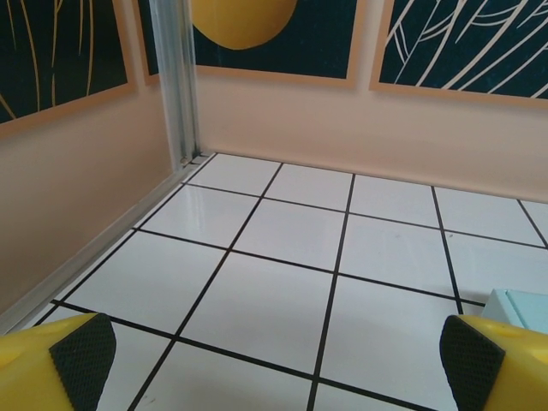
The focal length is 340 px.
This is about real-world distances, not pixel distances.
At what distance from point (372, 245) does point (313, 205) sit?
0.087m

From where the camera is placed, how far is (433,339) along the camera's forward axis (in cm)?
24.0

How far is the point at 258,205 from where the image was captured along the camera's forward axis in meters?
0.384

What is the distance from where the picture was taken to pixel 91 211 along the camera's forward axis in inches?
14.38

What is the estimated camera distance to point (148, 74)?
0.440m

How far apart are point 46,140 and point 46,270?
120 mm

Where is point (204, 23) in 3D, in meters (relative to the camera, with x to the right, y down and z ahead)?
(-0.092, -0.248, 0.453)

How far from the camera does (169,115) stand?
488 millimetres

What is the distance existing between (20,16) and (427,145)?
454 millimetres

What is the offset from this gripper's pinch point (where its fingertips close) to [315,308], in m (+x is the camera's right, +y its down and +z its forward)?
(0.032, 0.044, 0.167)

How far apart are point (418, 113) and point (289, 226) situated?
0.771 feet

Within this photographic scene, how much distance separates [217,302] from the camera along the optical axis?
0.264 meters

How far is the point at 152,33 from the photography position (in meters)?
0.434

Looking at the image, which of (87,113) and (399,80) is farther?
(399,80)

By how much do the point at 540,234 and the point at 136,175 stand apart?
0.470 meters

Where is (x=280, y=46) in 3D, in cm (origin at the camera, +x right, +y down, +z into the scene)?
(1.0, -21.1, 44.2)

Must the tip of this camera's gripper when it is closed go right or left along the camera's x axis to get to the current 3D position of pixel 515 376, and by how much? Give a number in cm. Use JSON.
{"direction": "right", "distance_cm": 4.7}

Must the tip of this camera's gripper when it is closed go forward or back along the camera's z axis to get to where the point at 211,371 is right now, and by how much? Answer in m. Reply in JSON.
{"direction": "forward", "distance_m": 0.122}

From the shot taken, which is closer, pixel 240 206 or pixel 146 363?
pixel 146 363

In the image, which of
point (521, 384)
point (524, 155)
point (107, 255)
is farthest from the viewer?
point (524, 155)

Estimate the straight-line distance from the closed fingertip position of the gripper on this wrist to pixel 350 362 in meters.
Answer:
0.155

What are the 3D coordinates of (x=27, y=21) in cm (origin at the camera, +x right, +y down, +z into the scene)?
(-20.4, -15.5, 28.0)

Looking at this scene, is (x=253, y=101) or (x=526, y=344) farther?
(x=253, y=101)

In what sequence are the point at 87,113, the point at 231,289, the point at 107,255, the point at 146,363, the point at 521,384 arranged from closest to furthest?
the point at 521,384 < the point at 146,363 < the point at 231,289 < the point at 107,255 < the point at 87,113

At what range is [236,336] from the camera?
0.239m

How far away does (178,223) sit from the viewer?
1.151 ft

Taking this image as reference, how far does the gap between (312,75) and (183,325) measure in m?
0.351
